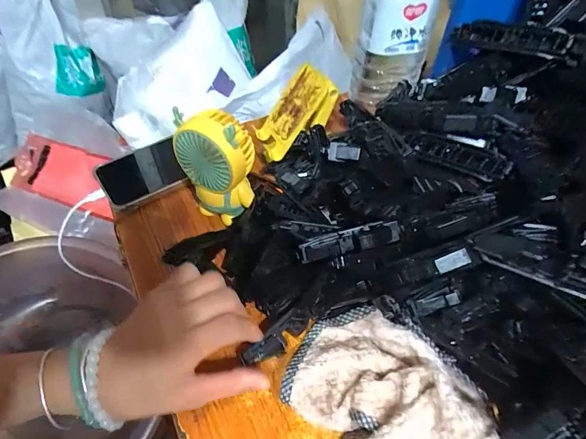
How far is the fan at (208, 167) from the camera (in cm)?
33.5
